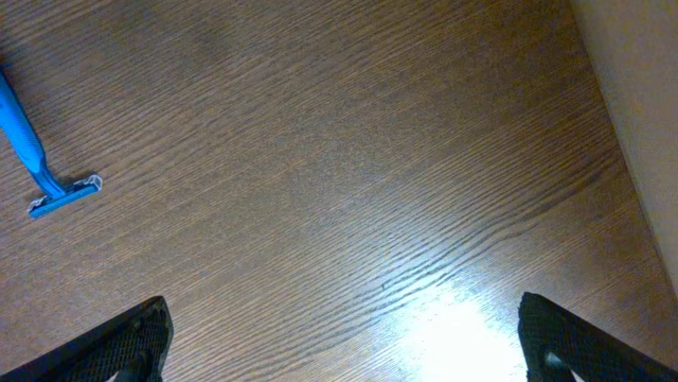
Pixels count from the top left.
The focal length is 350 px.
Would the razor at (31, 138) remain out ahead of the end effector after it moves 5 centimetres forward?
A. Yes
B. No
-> A
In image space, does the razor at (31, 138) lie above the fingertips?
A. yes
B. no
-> A
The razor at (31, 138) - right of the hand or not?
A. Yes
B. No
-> B
